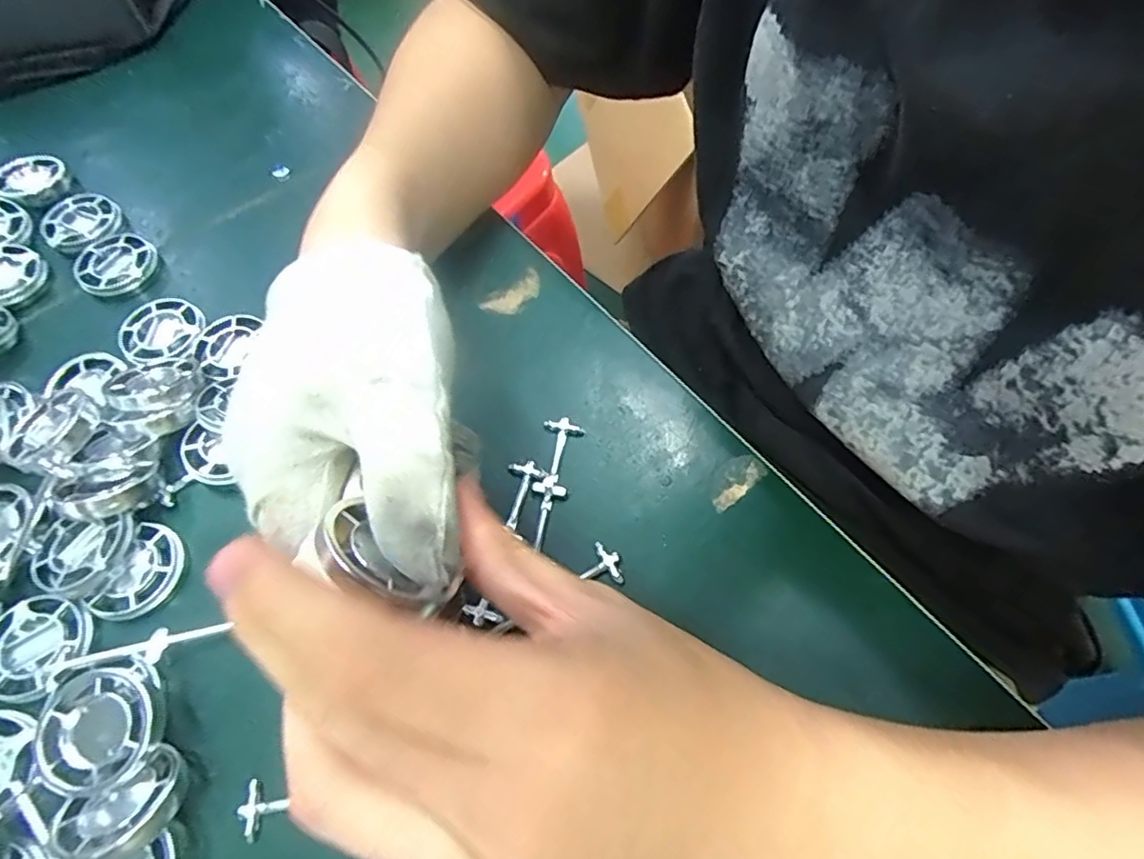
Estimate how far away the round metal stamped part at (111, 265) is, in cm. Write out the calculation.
Edge pixels: (72, 265), (160, 265)
True size: about 4.7 cm
Apparent size = 160 - 72 = 88 px
Focal length: about 610 px
Distance = focal length * true size / apparent size = 610 * 4.7 / 88 = 32.6 cm
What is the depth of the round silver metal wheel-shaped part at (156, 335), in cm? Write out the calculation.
Edge pixels: (118, 330), (204, 330)
True size: about 4.2 cm
Apparent size = 204 - 118 = 86 px
Distance = focal length * true size / apparent size = 610 * 4.2 / 86 = 29.8 cm
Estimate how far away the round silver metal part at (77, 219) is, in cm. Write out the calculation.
Edge pixels: (44, 241), (118, 205)
True size: about 4.6 cm
Apparent size = sqrt((118 - 44)^2 + (241 - 205)^2) = 82 px
Distance = focal length * true size / apparent size = 610 * 4.6 / 82 = 34.2 cm
